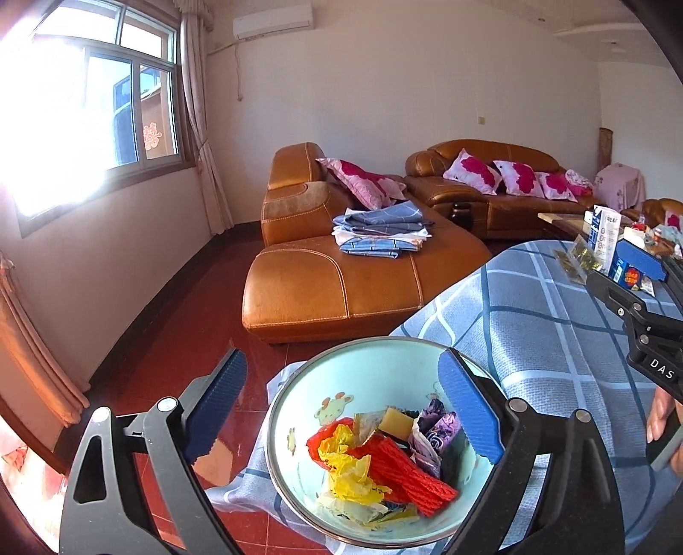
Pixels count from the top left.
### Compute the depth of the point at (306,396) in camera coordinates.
25.2 centimeters

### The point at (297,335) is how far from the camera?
87.4 centimeters

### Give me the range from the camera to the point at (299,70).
192.8 centimeters

